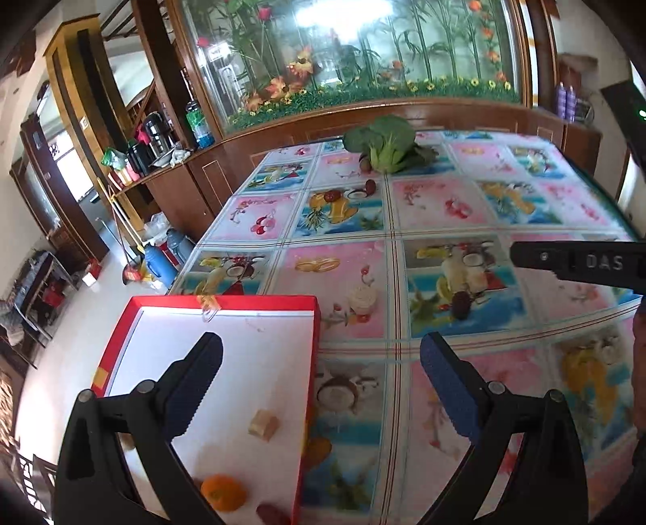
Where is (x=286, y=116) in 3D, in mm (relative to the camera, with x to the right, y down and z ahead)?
(-173, -770, 1105)

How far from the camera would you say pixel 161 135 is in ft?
4.10

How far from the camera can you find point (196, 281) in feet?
1.00

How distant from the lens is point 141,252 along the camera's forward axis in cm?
171.9

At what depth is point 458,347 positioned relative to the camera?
0.580 feet

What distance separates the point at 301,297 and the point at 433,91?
1274 millimetres

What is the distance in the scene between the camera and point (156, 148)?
125.0 cm

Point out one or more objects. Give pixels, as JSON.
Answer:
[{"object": "orange", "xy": [223, 493]}]

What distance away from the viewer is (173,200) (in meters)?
1.34

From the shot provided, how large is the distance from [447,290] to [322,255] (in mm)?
146

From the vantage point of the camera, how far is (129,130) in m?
1.32

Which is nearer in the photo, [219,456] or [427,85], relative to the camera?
[219,456]

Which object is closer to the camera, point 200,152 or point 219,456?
point 219,456

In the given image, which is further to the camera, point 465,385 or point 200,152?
point 200,152

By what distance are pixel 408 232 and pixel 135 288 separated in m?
2.18

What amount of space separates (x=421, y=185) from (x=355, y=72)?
102.9 cm

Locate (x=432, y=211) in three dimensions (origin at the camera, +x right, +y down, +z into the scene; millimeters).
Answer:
(150, -73, 304)

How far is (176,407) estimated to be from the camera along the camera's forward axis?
0.06 metres
